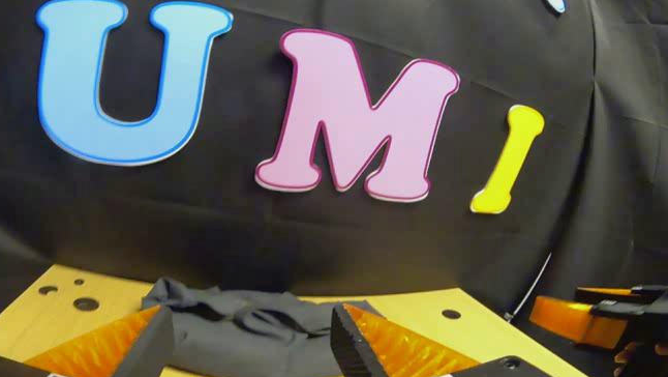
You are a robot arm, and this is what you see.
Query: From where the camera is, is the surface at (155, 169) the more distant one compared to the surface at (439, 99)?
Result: No.
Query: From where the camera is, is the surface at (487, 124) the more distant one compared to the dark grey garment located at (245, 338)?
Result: Yes.
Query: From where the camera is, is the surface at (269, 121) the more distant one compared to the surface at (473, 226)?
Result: No.
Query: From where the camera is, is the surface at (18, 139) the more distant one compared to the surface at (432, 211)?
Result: No.
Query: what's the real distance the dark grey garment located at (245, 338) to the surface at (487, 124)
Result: About 64.9 centimetres.
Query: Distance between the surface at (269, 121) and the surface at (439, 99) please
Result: The distance is about 31.1 centimetres.
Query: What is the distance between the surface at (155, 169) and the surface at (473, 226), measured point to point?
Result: That's roughly 68.8 centimetres.
